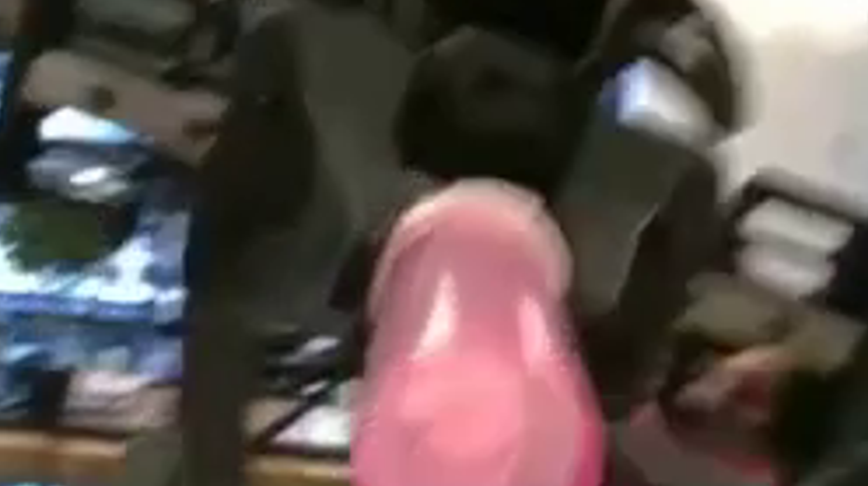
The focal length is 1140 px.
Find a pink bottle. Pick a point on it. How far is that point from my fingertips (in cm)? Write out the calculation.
Where the fingertips would meet: pixel (382, 481), depth ≈ 11.0 cm
Pink bottle: pixel (481, 442), depth ≈ 10.5 cm
Ahead = object depth − fingertip depth = 10.5 − 11.0 = -0.5 cm
Right of the fingertips ≈ 0.9 cm
Down from the fingertips ≈ -0.4 cm
Distance = √(ahead² + right² + down²) = √((-0.5)² + 0.9² + (-0.4)²) = 1.1 cm
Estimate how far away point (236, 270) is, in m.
0.208
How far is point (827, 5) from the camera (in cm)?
348.3
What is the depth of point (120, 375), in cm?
227.9
